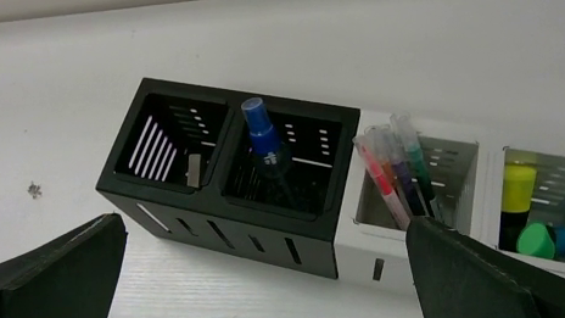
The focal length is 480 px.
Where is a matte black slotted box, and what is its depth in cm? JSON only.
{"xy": [178, 124], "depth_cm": 44.3}
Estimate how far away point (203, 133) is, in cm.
44.8
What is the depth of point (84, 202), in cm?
51.5
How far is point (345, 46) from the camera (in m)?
0.547
